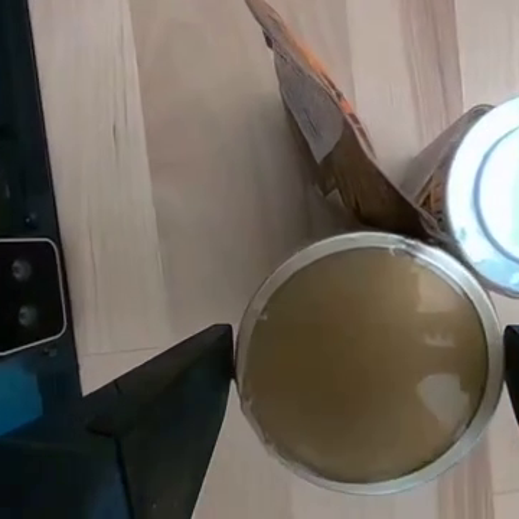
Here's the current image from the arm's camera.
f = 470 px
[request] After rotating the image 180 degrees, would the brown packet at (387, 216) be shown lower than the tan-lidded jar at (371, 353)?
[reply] yes
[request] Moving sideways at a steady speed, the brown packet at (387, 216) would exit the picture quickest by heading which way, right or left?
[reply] right
